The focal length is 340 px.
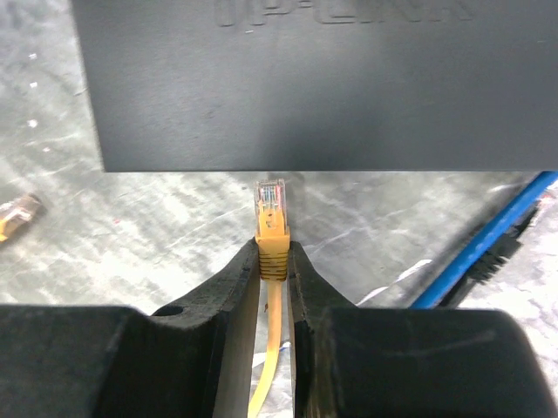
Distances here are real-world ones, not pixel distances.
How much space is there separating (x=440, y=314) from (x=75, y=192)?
157mm

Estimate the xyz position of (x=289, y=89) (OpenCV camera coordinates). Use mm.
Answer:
(1, -36, 105)

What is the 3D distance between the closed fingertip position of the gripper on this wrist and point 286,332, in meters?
0.05

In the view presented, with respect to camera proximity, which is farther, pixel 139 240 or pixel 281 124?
pixel 139 240

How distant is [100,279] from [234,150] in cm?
10.3

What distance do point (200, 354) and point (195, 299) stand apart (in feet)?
0.12

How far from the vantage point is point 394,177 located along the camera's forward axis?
0.455 feet

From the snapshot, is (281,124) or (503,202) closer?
(281,124)

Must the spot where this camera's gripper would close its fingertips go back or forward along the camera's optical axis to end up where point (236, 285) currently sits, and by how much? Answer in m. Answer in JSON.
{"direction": "back", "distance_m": 0.055}

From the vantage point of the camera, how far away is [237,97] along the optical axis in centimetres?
10.7

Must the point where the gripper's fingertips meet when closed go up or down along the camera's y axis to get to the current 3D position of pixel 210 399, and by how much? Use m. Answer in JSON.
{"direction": "down", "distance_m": 0.018}

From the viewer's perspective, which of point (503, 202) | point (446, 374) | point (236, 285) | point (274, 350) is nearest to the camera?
point (446, 374)

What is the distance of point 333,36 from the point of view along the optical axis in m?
0.10

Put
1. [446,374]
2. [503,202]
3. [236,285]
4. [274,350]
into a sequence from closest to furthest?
[446,374] → [236,285] → [503,202] → [274,350]

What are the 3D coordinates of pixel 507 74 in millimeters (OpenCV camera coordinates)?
(66, -39, 101)

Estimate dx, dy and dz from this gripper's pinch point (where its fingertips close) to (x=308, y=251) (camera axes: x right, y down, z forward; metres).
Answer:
(0.015, 0.001, 0.003)

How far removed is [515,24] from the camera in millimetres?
96

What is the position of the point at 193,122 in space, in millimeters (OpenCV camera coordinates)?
(-30, -27, 110)

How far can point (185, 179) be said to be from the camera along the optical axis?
0.471 ft

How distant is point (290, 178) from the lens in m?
0.14

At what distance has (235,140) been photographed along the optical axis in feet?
0.36

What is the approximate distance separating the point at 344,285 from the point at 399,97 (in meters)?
0.09

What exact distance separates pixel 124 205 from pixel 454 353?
146mm

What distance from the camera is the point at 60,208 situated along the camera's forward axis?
0.15m

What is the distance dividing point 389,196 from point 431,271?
0.04 meters

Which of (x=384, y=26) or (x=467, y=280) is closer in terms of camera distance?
(x=384, y=26)

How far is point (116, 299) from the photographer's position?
16.6 cm
